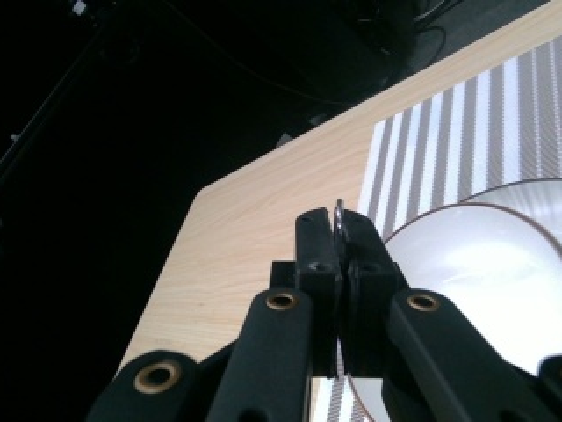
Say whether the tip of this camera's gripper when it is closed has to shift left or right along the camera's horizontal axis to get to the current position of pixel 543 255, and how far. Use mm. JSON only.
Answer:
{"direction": "right", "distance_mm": 95}

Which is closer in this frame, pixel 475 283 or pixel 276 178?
pixel 475 283

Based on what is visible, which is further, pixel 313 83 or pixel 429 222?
pixel 313 83

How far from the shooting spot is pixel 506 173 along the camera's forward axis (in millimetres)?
266

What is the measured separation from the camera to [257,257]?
0.484m

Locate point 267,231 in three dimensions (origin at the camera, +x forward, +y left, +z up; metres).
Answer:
(0.495, 0.017, -0.026)

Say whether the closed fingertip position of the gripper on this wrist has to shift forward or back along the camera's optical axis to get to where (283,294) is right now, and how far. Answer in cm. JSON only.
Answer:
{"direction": "back", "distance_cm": 3.9}

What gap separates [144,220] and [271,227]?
961 millimetres

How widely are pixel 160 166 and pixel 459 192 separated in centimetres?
125.6

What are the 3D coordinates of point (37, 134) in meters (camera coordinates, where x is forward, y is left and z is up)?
(1.128, 0.711, 0.224)

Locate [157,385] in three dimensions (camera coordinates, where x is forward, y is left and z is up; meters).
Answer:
(0.054, 0.017, -0.025)

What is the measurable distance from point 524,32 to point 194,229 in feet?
1.900

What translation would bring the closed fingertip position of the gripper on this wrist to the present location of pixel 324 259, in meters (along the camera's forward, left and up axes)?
(-0.029, 0.002, -0.004)

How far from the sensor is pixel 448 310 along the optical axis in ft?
0.218

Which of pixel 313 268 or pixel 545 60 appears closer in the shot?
pixel 313 268

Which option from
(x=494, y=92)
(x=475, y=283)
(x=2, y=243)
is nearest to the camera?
(x=475, y=283)

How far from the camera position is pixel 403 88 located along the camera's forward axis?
419 millimetres

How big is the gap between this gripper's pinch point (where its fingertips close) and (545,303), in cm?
10.2

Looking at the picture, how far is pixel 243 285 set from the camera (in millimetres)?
474

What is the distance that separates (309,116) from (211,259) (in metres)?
1.258

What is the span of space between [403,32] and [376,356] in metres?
1.883

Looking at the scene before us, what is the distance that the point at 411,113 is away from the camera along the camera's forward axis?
38.5cm

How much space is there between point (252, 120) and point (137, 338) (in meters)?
1.195

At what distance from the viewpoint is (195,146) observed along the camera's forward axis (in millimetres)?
1496

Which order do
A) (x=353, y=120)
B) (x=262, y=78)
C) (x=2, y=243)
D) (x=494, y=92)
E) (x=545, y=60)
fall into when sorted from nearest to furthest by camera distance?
(x=545, y=60) → (x=494, y=92) → (x=353, y=120) → (x=2, y=243) → (x=262, y=78)

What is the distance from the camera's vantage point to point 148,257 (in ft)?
4.364

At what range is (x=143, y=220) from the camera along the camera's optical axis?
4.374 ft
